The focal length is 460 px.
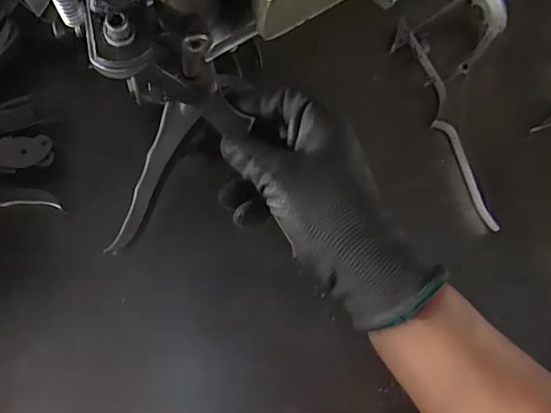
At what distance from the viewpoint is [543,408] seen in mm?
255

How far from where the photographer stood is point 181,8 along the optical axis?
0.207m

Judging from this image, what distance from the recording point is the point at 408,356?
26.8 cm

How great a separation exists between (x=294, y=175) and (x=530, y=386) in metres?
0.173

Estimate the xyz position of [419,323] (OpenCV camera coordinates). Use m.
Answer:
(0.076, 0.066, 0.256)

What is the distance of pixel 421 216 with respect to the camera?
394mm

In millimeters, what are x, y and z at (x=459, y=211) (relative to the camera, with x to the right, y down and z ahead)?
(140, 9, 390)

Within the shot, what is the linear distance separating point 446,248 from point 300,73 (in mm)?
183

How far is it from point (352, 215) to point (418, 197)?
0.155 meters

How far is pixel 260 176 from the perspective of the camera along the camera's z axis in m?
0.279

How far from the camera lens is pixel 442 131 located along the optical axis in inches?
15.42

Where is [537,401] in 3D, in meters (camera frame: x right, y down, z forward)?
(0.139, 0.107, 0.257)

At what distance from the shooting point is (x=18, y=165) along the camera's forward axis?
32.4 centimetres

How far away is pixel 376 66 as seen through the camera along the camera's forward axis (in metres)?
0.404

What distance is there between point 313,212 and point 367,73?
18.6cm

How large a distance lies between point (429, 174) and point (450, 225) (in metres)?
0.044

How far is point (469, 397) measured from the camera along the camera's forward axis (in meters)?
0.256

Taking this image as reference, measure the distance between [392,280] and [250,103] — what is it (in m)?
0.145
